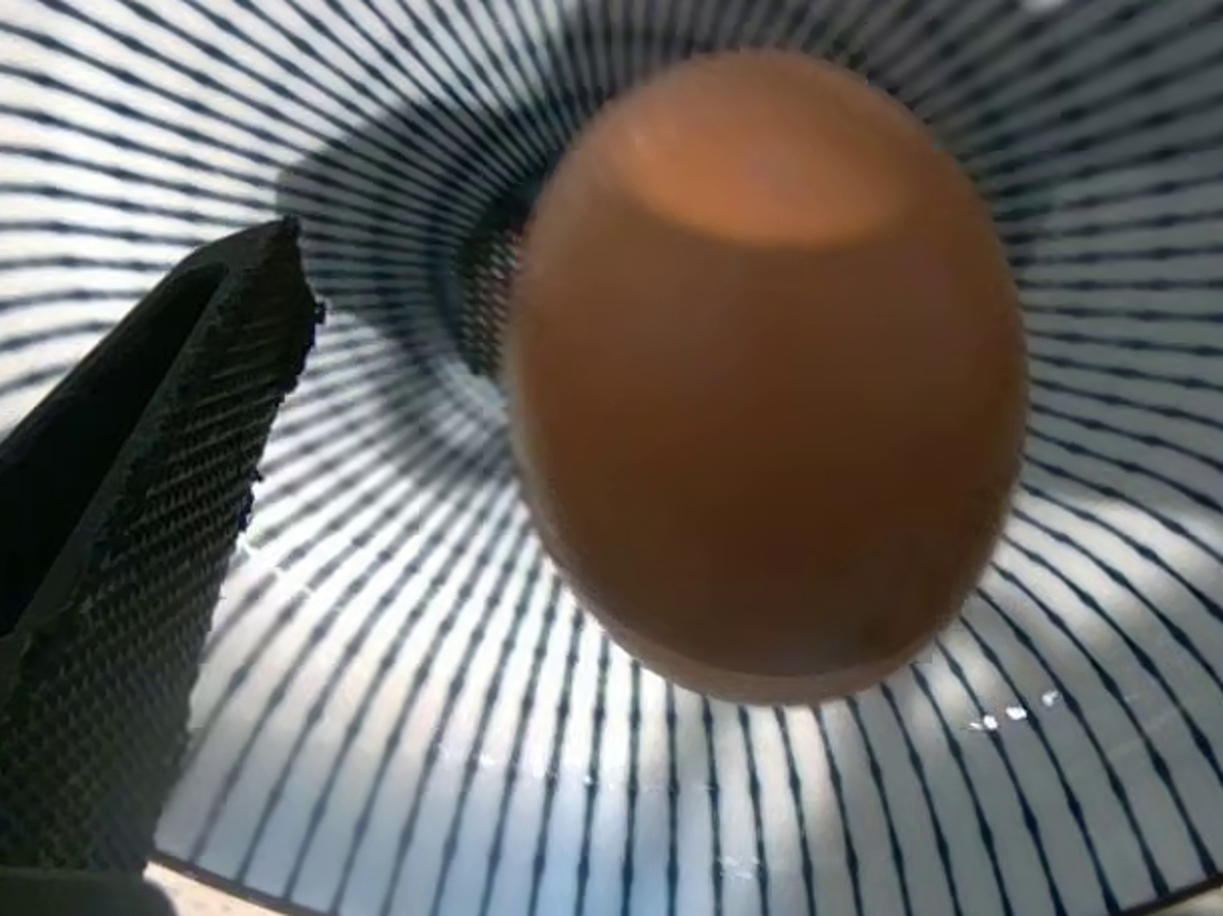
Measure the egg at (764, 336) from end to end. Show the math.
Physical span: about 5.1 cm
Endpoints: (764, 53), (764, 702)
Span in the image = 702 - 53 = 649 px
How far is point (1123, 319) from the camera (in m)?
0.130
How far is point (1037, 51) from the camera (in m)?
0.117
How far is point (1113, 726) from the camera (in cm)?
15.1
